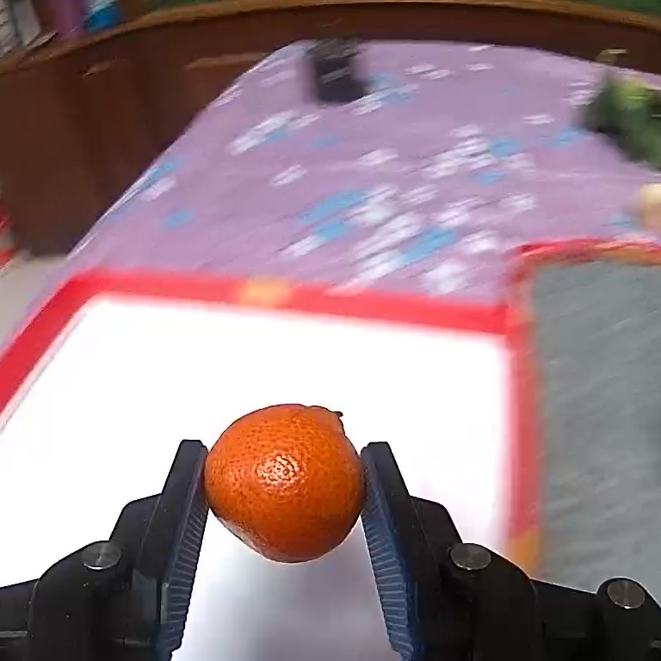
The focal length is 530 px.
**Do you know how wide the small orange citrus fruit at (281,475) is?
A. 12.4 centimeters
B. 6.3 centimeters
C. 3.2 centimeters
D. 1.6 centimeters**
C

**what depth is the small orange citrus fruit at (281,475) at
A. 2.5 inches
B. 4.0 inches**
B

